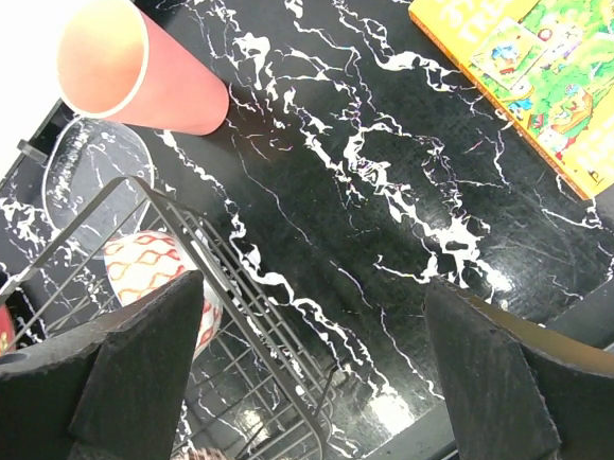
Operator: What's the depth of the surface at (208,77) in this frame? A rough figure will do.
Robot: Approx. 37 cm.
Operator: What is the distance between the camera and the surface at (395,200)? A rough figure will do.
Robot: Approx. 35 cm.
Operator: how far between the surface at (395,200) and the surface at (74,342)
A rough figure will do.
Robot: Approx. 29 cm.
Operator: Which is nearer to the camera, would you say: the surface at (74,342) or the surface at (225,72)?
Robot: The surface at (74,342).
